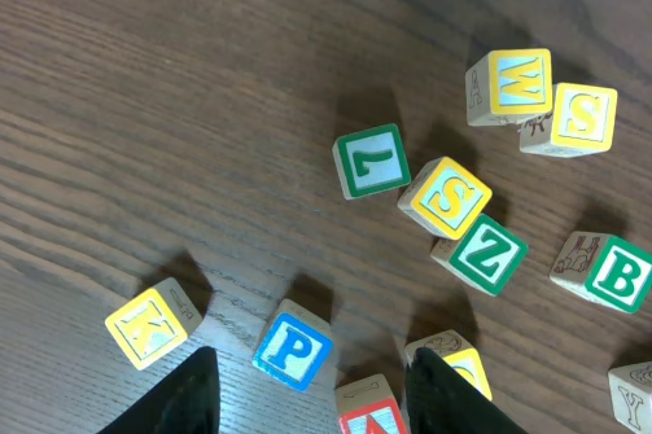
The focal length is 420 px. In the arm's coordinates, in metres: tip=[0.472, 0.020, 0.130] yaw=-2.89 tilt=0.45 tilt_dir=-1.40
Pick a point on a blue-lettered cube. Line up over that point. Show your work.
Blue-lettered cube: pixel (297, 340)
Where the gripper would land: (298, 282)
Offset right in the picture ~ -0.002 m
Offset up in the picture ~ -0.022 m
Picture right, in the arm's axes = (cos(yaw), sin(yaw)) = (cos(-2.89), sin(-2.89)) = (-0.969, -0.249)
Picture up, in the arm's axes = (-sin(yaw), cos(yaw)) = (0.249, -0.969)
Move = offset right * picture right + offset up * picture up = -0.002 * (-0.969, -0.249) + (-0.022) * (0.249, -0.969) = (-0.004, 0.022) m
Goal = tip + move = (0.472, 0.020) + (-0.004, 0.022) = (0.468, 0.042) m
Distance to move = sqrt((-0.004)**2 + 0.022**2) = 0.022 m
Lined up before the move (within 0.02 m)? 0.022 >= 0.02, so no
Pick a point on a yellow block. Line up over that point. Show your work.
Yellow block: pixel (453, 197)
Where the gripper would land: (298, 282)
Offset right in the picture ~ 0.072 m
Offset up in the picture ~ 0.047 m
Picture right, in the arm's axes = (cos(yaw), sin(yaw)) = (cos(-2.89), sin(-2.89)) = (-0.969, -0.249)
Picture up, in the arm's axes = (-sin(yaw), cos(yaw)) = (0.249, -0.969)
Move = offset right * picture right + offset up * picture up = 0.072 * (-0.969, -0.249) + 0.047 * (0.249, -0.969) = (-0.058, -0.063) m
Goal = tip + move = (0.472, 0.020) + (-0.058, -0.063) = (0.414, -0.043) m
Distance to move = sqrt((-0.058)**2 + (-0.063)**2) = 0.086 m
Lined up before the move (within 0.02 m)? 0.086 >= 0.02, so no
